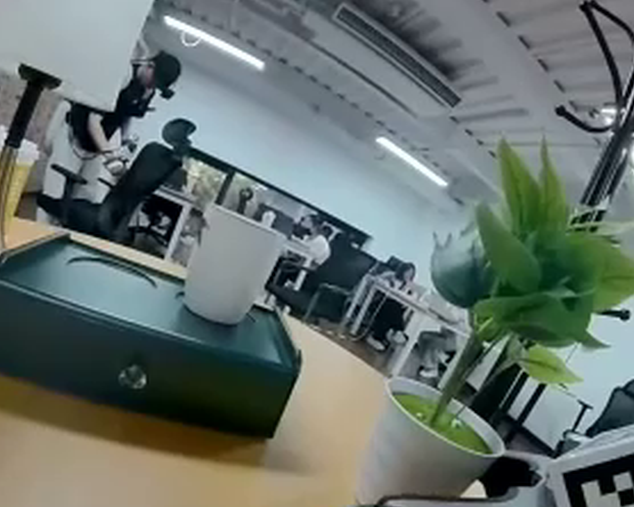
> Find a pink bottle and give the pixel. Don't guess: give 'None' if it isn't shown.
None
> Tell me how far into the scene the spot at pixel (x=632, y=83) sits, measured from the camera. Round it. Answer in a sentence.
The distance between the lens and the spot at pixel (x=632, y=83) is 0.5 m.
> Give me the depth of the spot at pixel (x=420, y=231). Round it. Answer in a sentence.
The spot at pixel (x=420, y=231) has a depth from the camera of 5.2 m.
> Where in the image can you see a pot? Don't guess: give 'None' if it isn't shown.
(x=432, y=444)
